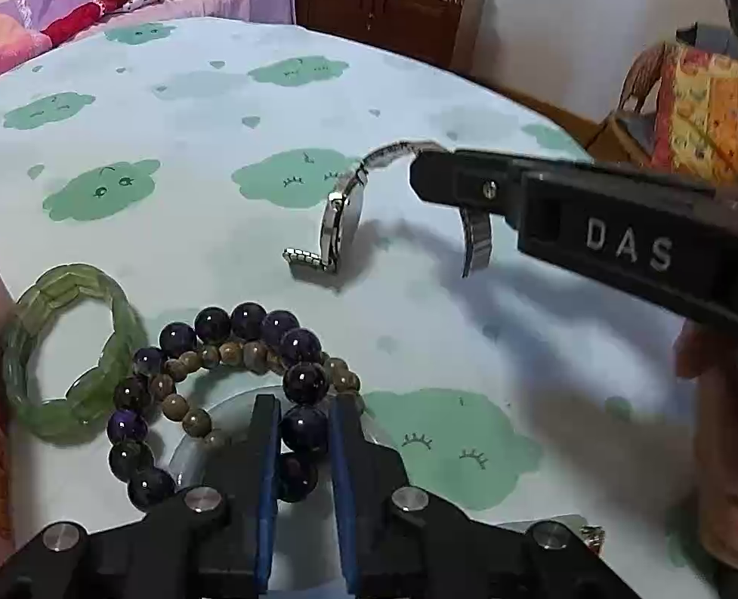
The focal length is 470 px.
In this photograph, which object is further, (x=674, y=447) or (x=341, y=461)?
(x=674, y=447)

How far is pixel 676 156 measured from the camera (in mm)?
735

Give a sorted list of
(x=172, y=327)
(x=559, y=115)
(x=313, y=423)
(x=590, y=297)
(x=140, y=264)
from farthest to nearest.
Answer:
(x=559, y=115)
(x=590, y=297)
(x=140, y=264)
(x=172, y=327)
(x=313, y=423)

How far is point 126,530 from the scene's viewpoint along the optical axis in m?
0.066

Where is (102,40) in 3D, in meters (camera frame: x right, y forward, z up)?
(-0.226, 0.312, 0.230)

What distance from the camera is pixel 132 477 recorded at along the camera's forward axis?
0.114 metres

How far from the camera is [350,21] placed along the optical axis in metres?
1.249

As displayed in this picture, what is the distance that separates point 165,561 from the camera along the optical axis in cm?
5.7

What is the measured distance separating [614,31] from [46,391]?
1772 mm

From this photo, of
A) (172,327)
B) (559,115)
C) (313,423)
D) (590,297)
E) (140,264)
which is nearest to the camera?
(313,423)

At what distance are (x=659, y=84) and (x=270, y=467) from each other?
48.56 inches

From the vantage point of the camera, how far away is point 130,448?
121 mm

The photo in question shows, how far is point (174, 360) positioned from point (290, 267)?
67mm

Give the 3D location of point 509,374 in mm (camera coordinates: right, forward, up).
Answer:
(55, 175, -29)

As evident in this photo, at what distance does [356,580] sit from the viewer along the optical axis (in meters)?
0.065

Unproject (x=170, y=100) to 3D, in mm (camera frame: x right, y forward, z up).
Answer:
(-128, 267, 133)

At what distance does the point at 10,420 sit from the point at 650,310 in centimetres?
28.6

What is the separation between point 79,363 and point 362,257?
12.5cm

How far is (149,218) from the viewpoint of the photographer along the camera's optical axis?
201 mm

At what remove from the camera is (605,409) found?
0.168 meters

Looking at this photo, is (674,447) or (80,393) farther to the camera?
(674,447)

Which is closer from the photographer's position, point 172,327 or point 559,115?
point 172,327

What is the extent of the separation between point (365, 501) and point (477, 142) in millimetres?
240
